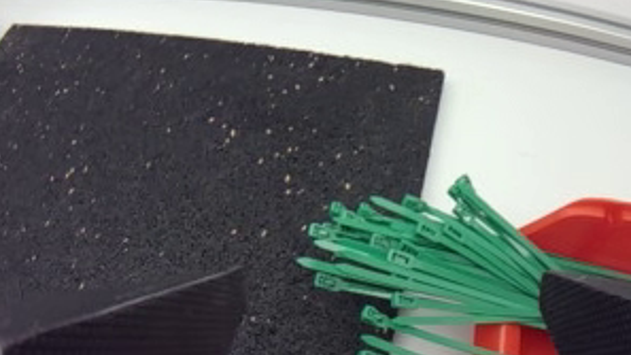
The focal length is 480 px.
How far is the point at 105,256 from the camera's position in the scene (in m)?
0.374

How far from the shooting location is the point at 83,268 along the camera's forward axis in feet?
1.211

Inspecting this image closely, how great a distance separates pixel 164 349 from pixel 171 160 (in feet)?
1.177

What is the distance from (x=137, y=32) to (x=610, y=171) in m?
0.524

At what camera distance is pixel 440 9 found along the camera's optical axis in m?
0.489

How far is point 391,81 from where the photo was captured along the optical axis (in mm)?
440

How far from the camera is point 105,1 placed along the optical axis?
590 mm

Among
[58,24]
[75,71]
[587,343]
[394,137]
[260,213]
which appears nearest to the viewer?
[587,343]

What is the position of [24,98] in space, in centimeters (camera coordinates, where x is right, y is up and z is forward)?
(-34.7, 8.5, 48.9)

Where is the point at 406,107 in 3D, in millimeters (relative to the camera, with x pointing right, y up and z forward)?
(81, 63, 422)

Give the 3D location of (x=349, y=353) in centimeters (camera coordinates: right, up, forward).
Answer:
(2.0, -12.1, 31.6)

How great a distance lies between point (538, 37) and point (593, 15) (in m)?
0.070

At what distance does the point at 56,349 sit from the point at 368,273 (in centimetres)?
21.1

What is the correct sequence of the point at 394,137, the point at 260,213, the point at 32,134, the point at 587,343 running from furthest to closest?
the point at 32,134
the point at 394,137
the point at 260,213
the point at 587,343

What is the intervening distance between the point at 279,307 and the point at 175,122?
0.205m

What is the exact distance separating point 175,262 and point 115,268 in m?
0.054

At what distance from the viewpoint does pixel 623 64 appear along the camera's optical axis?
44.7 cm

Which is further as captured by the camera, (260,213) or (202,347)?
(260,213)

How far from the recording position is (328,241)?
269 millimetres

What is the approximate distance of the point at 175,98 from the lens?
45.7 centimetres

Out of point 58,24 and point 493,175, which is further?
point 58,24

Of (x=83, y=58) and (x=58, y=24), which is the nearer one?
(x=83, y=58)

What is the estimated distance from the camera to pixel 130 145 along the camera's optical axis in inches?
16.99
